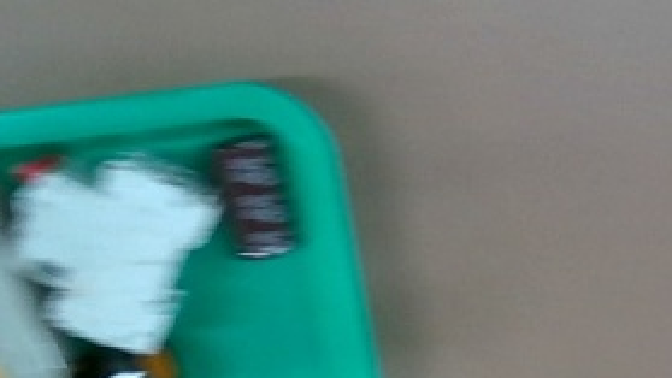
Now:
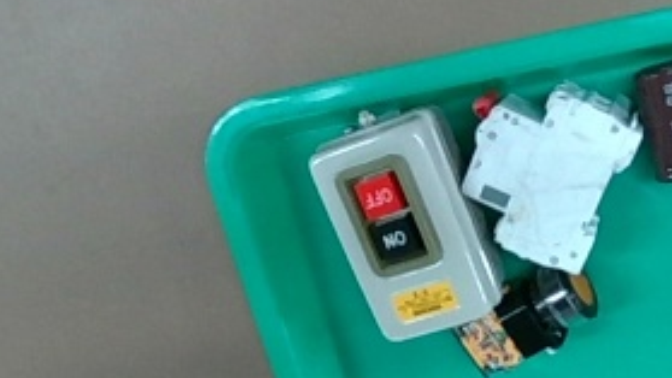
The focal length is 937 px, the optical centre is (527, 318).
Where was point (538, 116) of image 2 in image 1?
[98, 187]
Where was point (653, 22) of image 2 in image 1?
[222, 96]
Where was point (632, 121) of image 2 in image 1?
[211, 195]
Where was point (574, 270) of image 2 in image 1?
[148, 350]
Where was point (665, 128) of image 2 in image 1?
[243, 205]
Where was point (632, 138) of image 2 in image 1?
[208, 214]
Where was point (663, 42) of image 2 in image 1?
[236, 116]
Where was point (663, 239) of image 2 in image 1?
[251, 316]
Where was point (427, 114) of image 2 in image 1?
out of view
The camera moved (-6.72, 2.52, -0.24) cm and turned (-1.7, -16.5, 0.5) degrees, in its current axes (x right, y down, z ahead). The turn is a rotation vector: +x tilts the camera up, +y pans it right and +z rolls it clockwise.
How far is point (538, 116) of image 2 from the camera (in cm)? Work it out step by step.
Same point in image 1: (98, 187)
Lens distortion: small
Corrected for the turn = (98, 187) rotated by (1.7, 16.5, -0.5) degrees = (391, 173)
Shift in x = 391 - 538 = -147 px
Pixels from centre = 391 - 527 = -136 px
Depth = (focal length * move right - pixels from centre * move ahead) / shift = (937 * (-6.72) - (-136) * (-0.24)) / (-147) = (-6296.64 - 32.64) / (-147) = -6329.28 / (-147) = 43.1 cm
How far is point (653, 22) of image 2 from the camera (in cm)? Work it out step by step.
Same point in image 1: (222, 96)
Lens distortion: small
Corrected for the turn = (222, 96) rotated by (1.7, 16.5, -0.5) degrees = (499, 79)
Shift in x = 499 - 653 = -154 px
Pixels from centre = 499 - 527 = -28 px
Depth = (focal length * move right - pixels from centre * move ahead) / shift = (937 * (-6.72) - (-28) * (-0.24)) / (-154) = (-6296.64 - 6.72) / (-154) = -6303.36 / (-154) = 40.9 cm
